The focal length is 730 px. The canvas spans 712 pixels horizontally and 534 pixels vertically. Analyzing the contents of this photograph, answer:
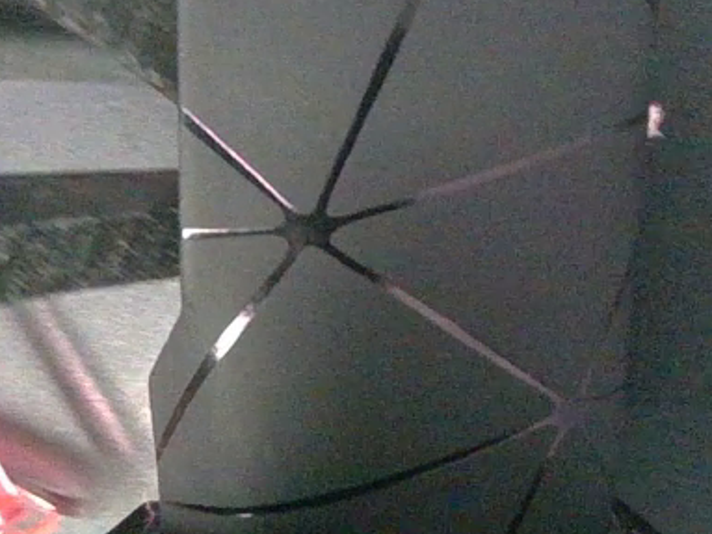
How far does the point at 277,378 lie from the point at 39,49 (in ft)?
0.273

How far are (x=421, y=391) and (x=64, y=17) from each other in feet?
0.150

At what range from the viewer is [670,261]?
0.350 ft

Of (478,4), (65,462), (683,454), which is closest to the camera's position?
(478,4)

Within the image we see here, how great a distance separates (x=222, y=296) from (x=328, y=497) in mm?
22

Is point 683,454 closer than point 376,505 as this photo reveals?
No

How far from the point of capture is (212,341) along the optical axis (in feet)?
0.229

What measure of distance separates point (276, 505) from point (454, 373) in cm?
2.2

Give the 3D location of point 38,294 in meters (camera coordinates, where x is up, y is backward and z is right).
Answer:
(-0.003, -0.077, -0.034)

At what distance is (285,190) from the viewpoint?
6.6 cm

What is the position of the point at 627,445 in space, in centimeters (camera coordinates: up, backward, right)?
(-2.7, -11.0, 4.1)

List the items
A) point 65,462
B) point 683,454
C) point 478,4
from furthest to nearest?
point 65,462, point 683,454, point 478,4

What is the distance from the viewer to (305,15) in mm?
63

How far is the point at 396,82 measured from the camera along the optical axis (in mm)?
63

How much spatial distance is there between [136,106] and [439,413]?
104mm

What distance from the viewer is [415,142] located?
0.064 meters

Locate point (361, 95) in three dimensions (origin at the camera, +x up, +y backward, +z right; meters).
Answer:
(0.015, -0.064, 0.000)

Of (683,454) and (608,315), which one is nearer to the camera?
(608,315)

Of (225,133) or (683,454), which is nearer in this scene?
(225,133)

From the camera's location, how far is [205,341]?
0.231 feet

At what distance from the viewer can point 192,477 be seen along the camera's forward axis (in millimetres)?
75

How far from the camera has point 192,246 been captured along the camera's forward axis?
2.72 inches
